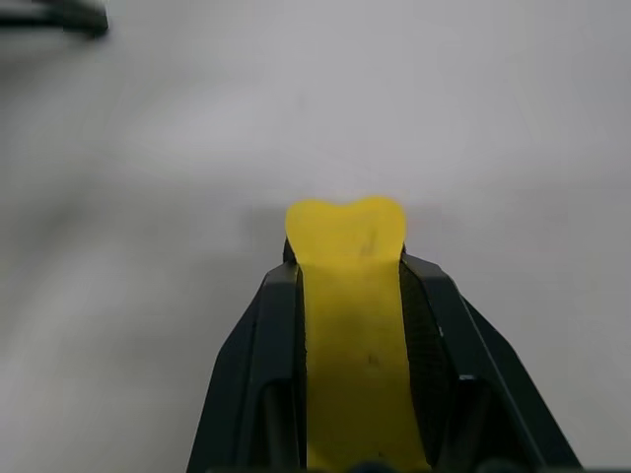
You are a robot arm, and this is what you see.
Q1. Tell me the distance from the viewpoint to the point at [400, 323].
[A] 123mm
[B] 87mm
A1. [B] 87mm

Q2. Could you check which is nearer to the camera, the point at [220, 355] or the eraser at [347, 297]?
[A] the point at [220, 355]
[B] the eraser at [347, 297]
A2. [A] the point at [220, 355]

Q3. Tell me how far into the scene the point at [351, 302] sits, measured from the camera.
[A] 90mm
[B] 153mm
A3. [A] 90mm

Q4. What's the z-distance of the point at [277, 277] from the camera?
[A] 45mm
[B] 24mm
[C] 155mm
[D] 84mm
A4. [D] 84mm

